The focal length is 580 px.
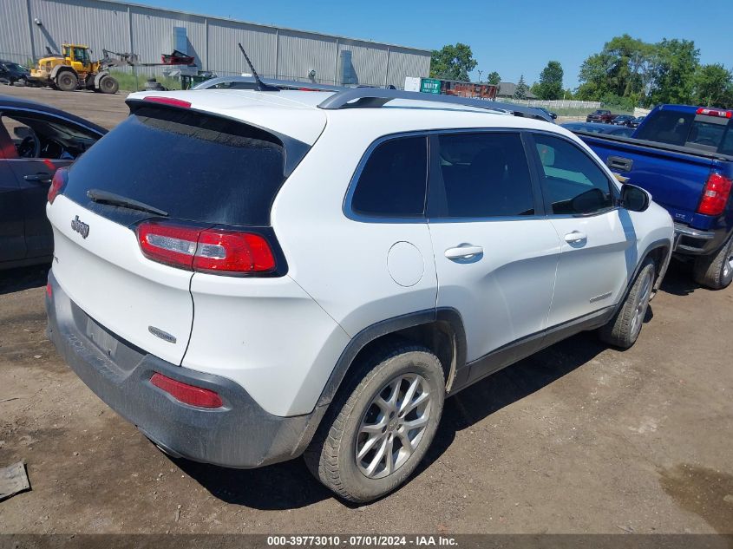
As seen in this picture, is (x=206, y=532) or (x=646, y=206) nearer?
(x=206, y=532)

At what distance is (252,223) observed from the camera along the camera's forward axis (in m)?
2.20

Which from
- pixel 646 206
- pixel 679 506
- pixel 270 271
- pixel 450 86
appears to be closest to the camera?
pixel 270 271

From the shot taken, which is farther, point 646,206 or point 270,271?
point 646,206

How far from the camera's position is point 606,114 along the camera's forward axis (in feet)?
160

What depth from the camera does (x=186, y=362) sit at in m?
2.21

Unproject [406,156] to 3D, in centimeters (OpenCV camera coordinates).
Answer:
(19, -56, 275)

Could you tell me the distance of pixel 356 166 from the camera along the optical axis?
2506mm

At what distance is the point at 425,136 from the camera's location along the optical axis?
2846 millimetres

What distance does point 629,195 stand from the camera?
428 centimetres

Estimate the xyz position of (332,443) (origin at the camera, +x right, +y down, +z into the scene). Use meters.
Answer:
(-0.15, 0.74, 2.55)

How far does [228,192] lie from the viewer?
2268 mm

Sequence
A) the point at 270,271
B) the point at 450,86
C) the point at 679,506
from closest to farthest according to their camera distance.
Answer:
the point at 270,271 → the point at 679,506 → the point at 450,86

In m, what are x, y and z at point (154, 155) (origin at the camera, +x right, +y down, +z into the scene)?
(-0.95, -0.53, 2.59)

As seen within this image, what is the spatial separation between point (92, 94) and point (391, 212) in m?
35.4

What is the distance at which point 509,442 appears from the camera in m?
3.51

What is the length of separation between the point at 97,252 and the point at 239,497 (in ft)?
4.44

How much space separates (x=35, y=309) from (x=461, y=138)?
3.69 meters

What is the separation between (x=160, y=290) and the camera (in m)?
2.23

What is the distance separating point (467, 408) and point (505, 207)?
1403 mm

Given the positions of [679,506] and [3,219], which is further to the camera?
[3,219]

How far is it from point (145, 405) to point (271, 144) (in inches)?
46.4

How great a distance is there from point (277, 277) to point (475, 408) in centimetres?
218
